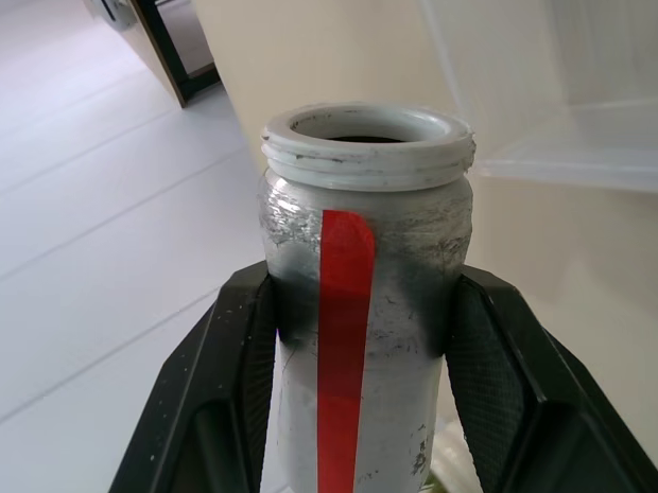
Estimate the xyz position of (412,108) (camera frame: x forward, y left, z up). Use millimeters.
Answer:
(88, -18, 29)

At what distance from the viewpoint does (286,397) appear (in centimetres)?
9.9

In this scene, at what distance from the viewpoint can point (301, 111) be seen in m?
0.087

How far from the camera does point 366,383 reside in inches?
3.31

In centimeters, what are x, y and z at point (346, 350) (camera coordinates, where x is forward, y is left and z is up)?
(8.1, -0.3, -2.0)

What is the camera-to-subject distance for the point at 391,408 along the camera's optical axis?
0.088m

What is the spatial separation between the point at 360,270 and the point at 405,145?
0.074ft

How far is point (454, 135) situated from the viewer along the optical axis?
0.075 meters

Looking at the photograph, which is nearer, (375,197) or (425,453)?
(375,197)

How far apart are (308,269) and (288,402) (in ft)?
0.132

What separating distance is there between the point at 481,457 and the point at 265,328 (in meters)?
0.046

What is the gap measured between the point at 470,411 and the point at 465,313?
1.9cm

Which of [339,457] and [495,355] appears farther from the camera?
[339,457]

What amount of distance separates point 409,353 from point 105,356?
893 millimetres

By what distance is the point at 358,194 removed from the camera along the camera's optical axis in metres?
0.069

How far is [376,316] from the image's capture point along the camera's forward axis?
0.252 ft

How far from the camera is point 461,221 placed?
7.7 centimetres

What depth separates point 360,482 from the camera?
97mm

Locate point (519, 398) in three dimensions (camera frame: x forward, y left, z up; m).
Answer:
(0.061, -0.028, -0.022)

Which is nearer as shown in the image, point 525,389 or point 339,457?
point 525,389
